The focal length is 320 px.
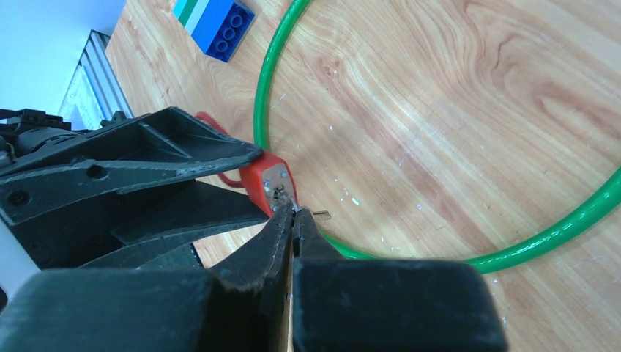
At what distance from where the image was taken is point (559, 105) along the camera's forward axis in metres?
0.193

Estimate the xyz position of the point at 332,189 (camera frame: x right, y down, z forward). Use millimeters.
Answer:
(23, 14, 285)

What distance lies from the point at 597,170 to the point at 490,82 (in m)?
0.082

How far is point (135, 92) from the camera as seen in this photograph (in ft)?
1.624

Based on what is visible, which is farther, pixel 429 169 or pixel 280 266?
pixel 429 169

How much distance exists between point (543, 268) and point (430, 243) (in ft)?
0.226

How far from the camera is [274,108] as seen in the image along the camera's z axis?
328mm

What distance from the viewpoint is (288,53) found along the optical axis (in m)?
0.319

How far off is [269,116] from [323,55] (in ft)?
0.275

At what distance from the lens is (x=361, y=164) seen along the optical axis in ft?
0.884

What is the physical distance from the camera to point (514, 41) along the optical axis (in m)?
0.208

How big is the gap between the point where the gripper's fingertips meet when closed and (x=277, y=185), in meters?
0.026

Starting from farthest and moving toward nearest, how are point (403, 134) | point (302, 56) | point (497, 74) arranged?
point (302, 56) > point (403, 134) > point (497, 74)

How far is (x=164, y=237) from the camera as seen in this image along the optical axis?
0.180 metres

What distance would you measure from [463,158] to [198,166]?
179 mm

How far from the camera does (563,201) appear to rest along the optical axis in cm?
19.1

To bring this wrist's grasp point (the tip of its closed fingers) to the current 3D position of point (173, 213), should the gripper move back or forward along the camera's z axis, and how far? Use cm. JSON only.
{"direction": "forward", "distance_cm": 4.7}

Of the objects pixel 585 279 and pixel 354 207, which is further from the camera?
pixel 354 207

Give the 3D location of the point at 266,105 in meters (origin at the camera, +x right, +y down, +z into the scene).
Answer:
(-0.043, -0.073, 0.331)

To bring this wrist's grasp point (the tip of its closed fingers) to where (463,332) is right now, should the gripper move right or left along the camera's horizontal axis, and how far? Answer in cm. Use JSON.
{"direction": "right", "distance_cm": 2.1}

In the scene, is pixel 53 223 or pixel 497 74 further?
pixel 497 74

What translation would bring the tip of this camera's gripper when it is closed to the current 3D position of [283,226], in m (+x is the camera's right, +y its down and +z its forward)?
(-0.003, 0.001, -0.033)

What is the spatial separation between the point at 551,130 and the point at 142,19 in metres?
0.553

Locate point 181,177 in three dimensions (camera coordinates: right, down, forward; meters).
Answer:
(-0.065, 0.002, 0.161)

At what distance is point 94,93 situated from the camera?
57.7 centimetres

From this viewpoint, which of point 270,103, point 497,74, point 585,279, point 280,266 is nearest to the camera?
point 280,266

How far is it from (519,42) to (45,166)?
28.9cm
